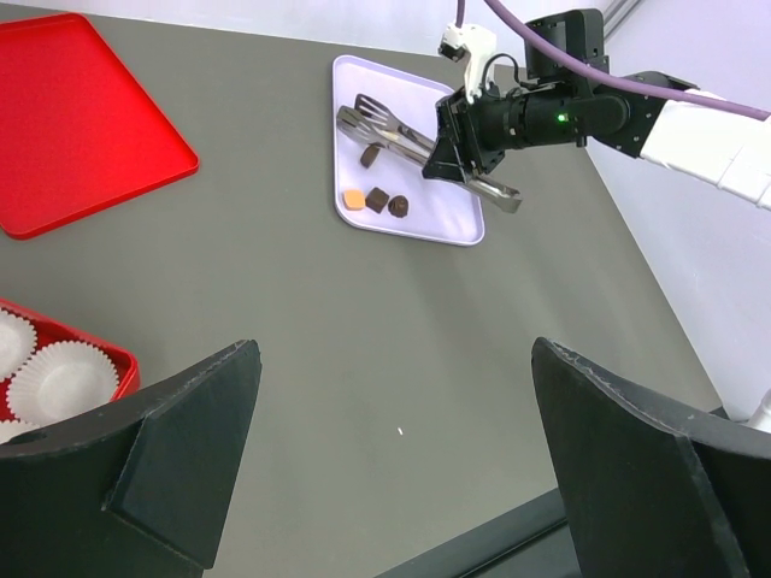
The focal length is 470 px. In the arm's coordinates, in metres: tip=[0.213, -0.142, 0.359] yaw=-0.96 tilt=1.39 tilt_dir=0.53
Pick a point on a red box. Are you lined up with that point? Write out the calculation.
Red box: pixel (52, 331)
Where the gripper would land, going straight down: (246, 479)
Gap right in the image ≈ -0.178 m
Gap up in the image ≈ 0.099 m
Image right, in the arm's axes = (cos(yaw), sin(yaw)) = (cos(-0.96), sin(-0.96)) = (0.574, -0.819)
Image up, in the arm's axes = (-sin(yaw), cos(yaw)) = (0.819, 0.574)
Move = gap right × image right + gap up × image up = -0.178 × (0.574, -0.819) + 0.099 × (0.819, 0.574) = (-0.021, 0.203) m
New position = tip + move = (0.213, -0.142) + (-0.021, 0.203) = (0.192, 0.061) m
Length of the move = √((-0.021)² + 0.203²) = 0.204 m
Lined up (within 0.02 m)? 0.204 ≥ 0.02, so no
